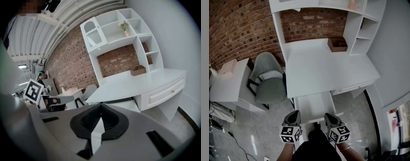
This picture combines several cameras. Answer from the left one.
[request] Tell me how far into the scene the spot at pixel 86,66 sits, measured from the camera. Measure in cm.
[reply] 105.6 cm.
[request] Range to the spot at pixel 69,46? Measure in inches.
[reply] 42.2 in.
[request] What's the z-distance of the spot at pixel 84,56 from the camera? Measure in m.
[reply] 1.012 m.
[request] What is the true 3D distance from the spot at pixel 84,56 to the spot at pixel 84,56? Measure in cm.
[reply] 1.8 cm.
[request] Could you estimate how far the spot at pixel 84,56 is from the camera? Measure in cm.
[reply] 101.1 cm.
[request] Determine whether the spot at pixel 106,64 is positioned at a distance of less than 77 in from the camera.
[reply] Yes.
